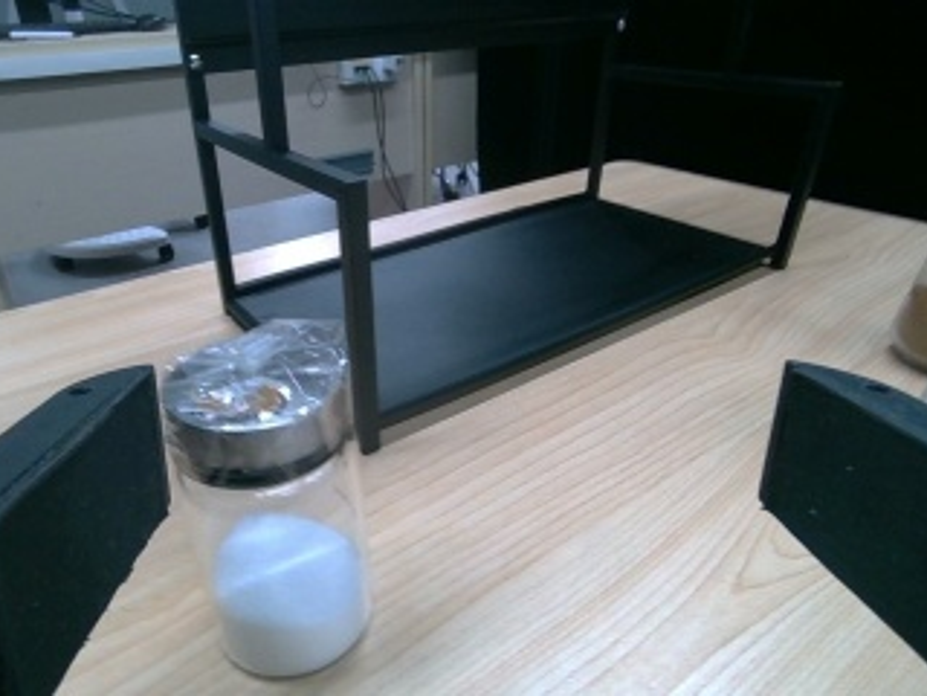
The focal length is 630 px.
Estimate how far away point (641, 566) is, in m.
0.279
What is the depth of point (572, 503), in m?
0.314
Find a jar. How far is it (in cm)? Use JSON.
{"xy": [238, 477], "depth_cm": 19.5}
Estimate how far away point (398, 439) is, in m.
0.364
